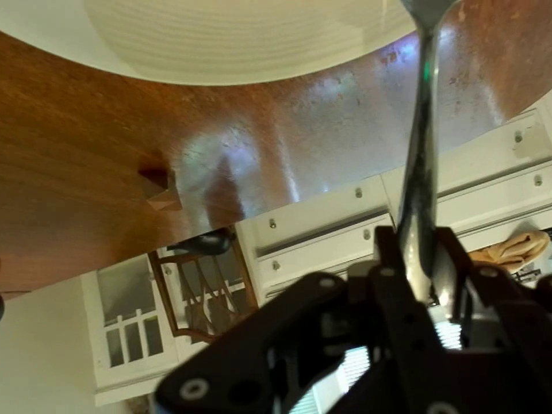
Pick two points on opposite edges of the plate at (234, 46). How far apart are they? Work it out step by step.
Actual size ≈ 15.3 cm
Opposite edges: (26, 42), (389, 42)
Apparent size = 389 - 26 = 363 px
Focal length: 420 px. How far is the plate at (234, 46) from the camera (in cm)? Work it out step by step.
Distance from the camera = focal length · actual size / apparent size = 420 · 15.3 / 363 = 17.7 cm
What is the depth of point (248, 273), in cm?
183.0
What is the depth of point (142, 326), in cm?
189.7
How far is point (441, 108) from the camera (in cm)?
39.1
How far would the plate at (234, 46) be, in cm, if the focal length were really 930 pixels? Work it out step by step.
Distance from the camera = focal length · actual size / apparent size = 930 · 15.3 / 363 = 39.2 cm
